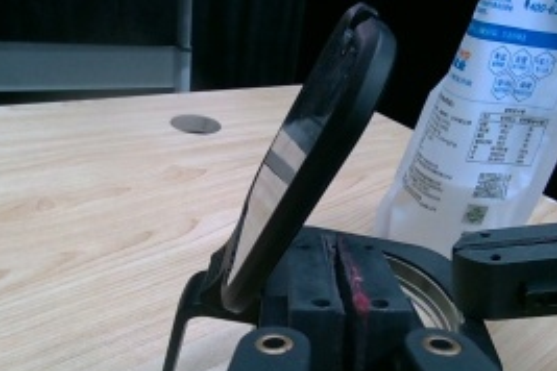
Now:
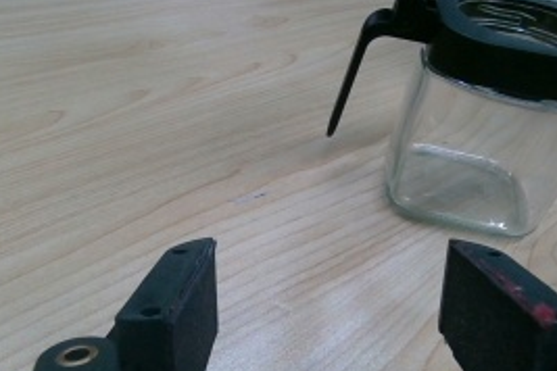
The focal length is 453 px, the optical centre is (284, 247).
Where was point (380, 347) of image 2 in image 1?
out of view
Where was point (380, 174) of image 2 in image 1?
out of view
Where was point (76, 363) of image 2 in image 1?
on the gripper
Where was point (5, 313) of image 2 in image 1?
out of view
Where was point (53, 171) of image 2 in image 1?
out of view
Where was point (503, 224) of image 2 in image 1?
out of view
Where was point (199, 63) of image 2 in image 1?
[83, 231]
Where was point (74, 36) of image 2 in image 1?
out of view
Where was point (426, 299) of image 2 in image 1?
out of view
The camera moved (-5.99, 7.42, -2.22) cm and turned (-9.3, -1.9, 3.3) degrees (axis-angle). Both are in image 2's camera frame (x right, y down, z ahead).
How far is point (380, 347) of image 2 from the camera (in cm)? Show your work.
In image 1: out of view, so can't triangulate
Depth by eye ≈ 15.7 cm
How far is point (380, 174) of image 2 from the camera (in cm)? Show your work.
In image 1: out of view, so can't triangulate
Depth by eye ≈ 23.3 cm
